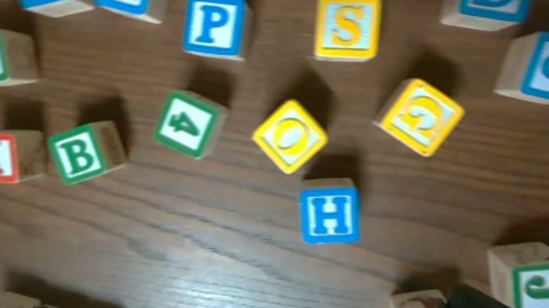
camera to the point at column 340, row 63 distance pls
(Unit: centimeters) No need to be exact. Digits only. 26
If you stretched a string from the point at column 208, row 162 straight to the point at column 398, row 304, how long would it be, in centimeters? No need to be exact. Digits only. 14
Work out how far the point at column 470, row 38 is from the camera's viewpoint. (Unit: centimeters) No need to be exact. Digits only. 25
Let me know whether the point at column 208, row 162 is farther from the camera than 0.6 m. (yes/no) no
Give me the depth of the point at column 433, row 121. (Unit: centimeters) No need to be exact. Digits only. 23
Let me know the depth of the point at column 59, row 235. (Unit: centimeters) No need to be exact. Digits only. 29
